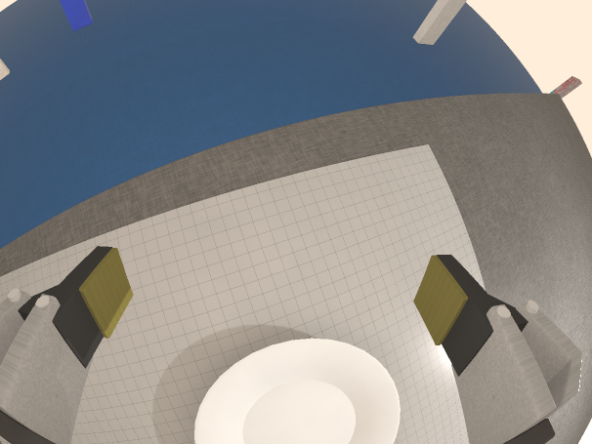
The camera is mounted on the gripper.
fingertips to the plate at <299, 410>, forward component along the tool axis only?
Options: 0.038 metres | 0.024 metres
0.024 metres
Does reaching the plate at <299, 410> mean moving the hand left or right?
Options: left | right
right
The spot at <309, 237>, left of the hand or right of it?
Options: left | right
right
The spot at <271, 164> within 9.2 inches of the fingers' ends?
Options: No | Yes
Yes
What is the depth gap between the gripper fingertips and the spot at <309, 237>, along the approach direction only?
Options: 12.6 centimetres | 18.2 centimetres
12.6 centimetres
